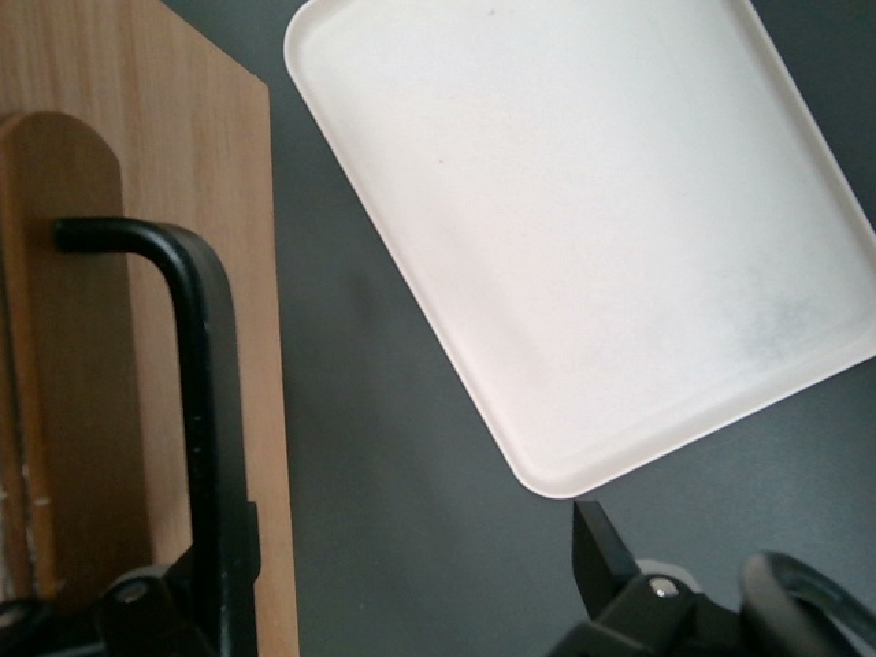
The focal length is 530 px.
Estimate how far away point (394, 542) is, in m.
0.395
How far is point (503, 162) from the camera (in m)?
0.352
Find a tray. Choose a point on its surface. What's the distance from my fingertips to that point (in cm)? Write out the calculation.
Where the fingertips would meet: at (411, 510), depth ≈ 15.5 cm
Tray: at (600, 185), depth ≈ 34.5 cm
Ahead = object depth - fingertip depth = 34.5 - 15.5 = 19.0 cm
Right of the fingertips ≈ 11.2 cm
Down from the fingertips ≈ -14.7 cm
Total distance = √(ahead² + right² + down²) = √(19.0² + 11.2² + (-14.7)²) = 26.5 cm
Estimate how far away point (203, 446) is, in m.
0.105
